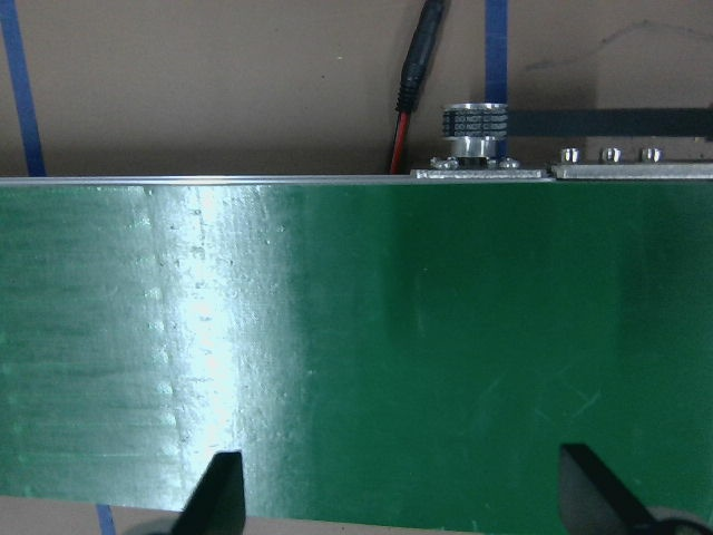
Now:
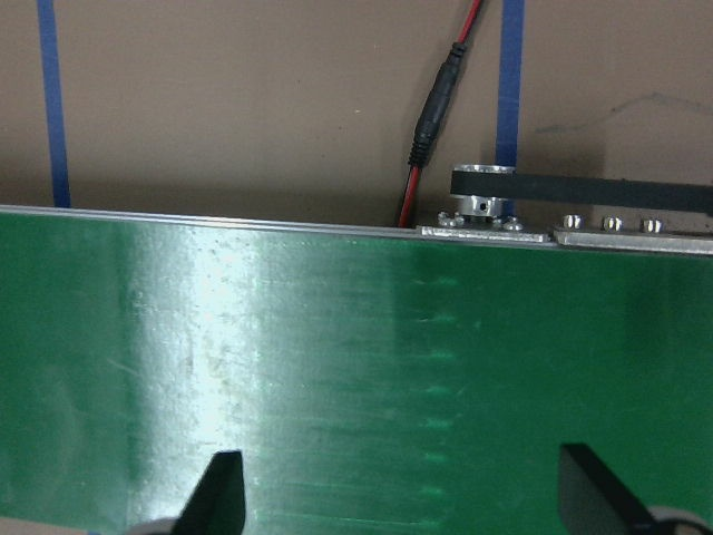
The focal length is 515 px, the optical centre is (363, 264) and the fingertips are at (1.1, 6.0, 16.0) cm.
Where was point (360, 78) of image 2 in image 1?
[341, 22]
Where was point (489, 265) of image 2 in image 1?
[487, 206]
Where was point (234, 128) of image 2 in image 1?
[211, 84]
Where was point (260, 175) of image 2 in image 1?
[242, 132]
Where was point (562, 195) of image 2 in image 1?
[557, 130]
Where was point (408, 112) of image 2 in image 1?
[393, 55]
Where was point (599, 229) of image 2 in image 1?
[598, 161]
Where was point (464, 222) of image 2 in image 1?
[458, 164]
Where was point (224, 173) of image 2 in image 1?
[204, 132]
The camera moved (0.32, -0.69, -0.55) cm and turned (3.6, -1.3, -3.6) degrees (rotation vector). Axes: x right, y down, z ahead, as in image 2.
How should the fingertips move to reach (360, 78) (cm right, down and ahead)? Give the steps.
Same point in image 1: (341, 22)
Lens distortion: small
Without the rotation = (341, 22) rotated by (-3.6, 1.3, 3.6) degrees = (367, 60)
Disparity in y = 60 - 78 = -18 px
Pixels from centre = 60 - 264 = -204 px
Depth = (focal length * move down - pixels from centre * move ahead) / disparity = (515 * (-0.69) - (-204) * (-0.55)) / (-18) = (-355.35 - 112.2) / (-18) = -467.55 / (-18) = 26.0 cm
Right of the camera = (x - centre x) * depth / focal length = (360 - 363) * 26.0 / 515 = -0.2 cm
Down from the camera = (y - centre y) * depth / focal length = (78 - 264) * 26.0 / 515 = -9.4 cm
From the fingertips = (right, down, depth) - fingertips = (-0.2, -9.4, 26.0) - (1.1, 6.0, 16.0) = (-1.3, -15.4, 10.0) cm
If I closed now, would that point be between the fingertips? no
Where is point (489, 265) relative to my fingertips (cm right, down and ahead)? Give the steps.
Same point in image 1: (487, 206)
Lens distortion: small
Without the rotation = (487, 206) rotated by (-3.6, 1.3, 3.6) degrees = (501, 247)
Disparity in y = 247 - 265 = -18 px
Pixels from centre = 247 - 264 = -17 px
Depth = (focal length * move down - pixels from centre * move ahead) / disparity = (515 * (-0.69) - (-17) * (-0.55)) / (-18) = (-355.35 - 9.35) / (-18) = -364.7 / (-18) = 20.3 cm
Right of the camera = (x - centre x) * depth / focal length = (489 - 363) * 20.3 / 515 = 5.0 cm
Down from the camera = (y - centre y) * depth / focal length = (265 - 264) * 20.3 / 515 = 0.0 cm
From the fingertips = (right, down, depth) - fingertips = (5.0, 0.0, 20.3) - (1.1, 6.0, 16.0) = (3.9, -6.0, 4.3) cm
If I closed now, would that point be between the fingertips? no
